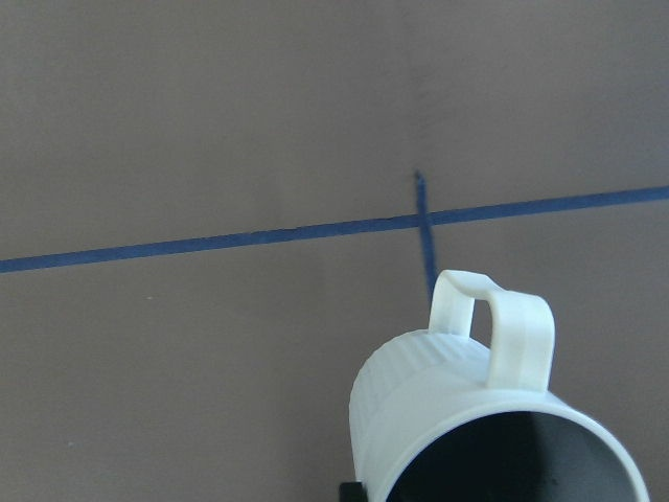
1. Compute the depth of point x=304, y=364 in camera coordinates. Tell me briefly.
0.377 m.
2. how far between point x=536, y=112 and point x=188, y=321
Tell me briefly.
Just about 0.319 m.
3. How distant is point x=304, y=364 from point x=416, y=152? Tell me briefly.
Best guess: 0.187 m.
